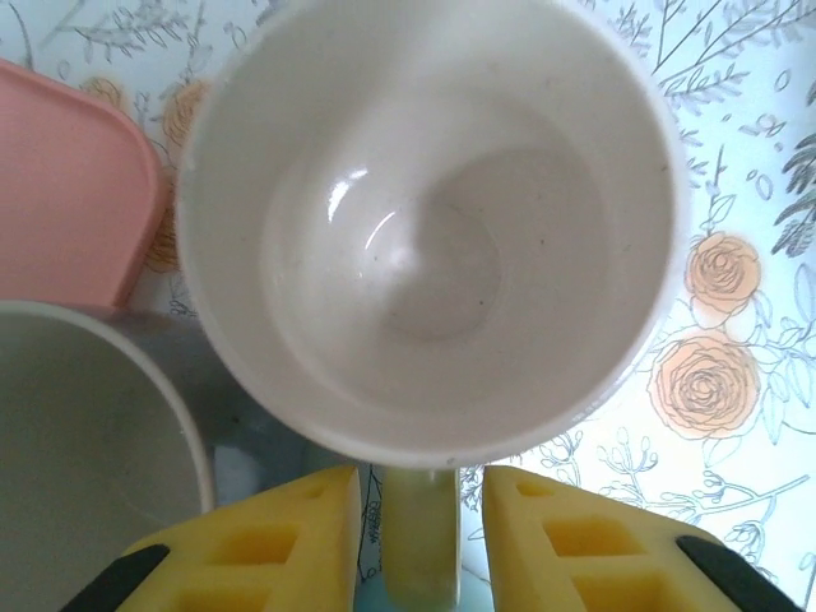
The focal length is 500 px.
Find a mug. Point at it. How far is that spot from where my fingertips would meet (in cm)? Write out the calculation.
Where the fingertips would meet: pixel (421, 488), depth ≈ 9.4 cm
Mug: pixel (435, 190), depth ≈ 14.0 cm
Ahead = object depth − fingertip depth = 14.0 − 9.4 = 4.6 cm
Right of the fingertips ≈ 0.5 cm
Down from the fingertips ≈ -6.7 cm
Straight-line distance = √(ahead² + right² + down²) = √(4.6² + 0.5² + (-6.7)²) = 8.1 cm
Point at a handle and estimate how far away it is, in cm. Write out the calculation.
Position in the image: (421, 500)
Opposite edges: (383, 539), (458, 539)
Size in the image = 458 − 383 = 75 px
True size ≈ 1.4 cm
Distance from the camera = focal length × true size / size in the image = 500 × 1.4 / 75 = 9.3 cm
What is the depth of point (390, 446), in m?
0.076
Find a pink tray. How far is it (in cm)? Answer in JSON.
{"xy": [83, 203], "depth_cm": 18.6}
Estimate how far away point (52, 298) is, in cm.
18.5
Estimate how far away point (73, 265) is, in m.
0.185
